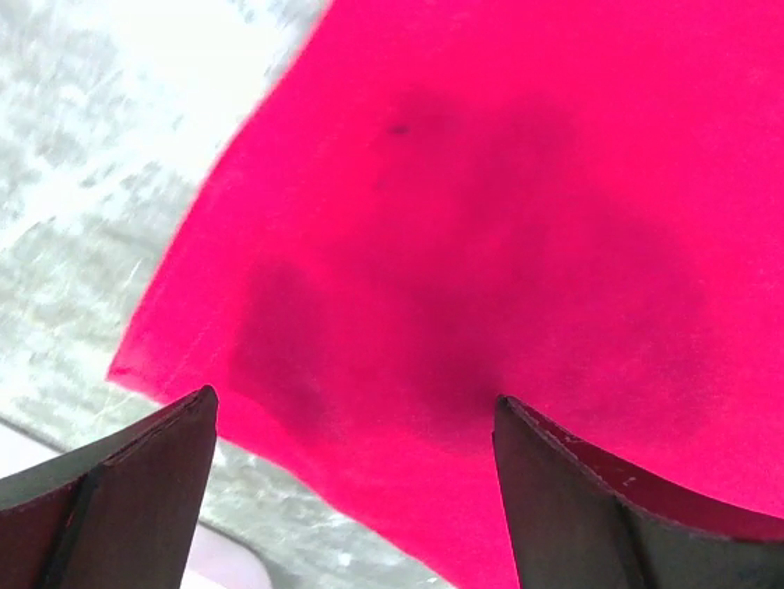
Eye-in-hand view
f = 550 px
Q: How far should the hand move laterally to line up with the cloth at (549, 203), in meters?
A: About 0.045 m right.
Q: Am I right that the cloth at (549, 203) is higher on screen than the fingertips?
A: Yes.
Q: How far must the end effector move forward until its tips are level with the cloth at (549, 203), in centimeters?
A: About 2.0 cm, forward only.
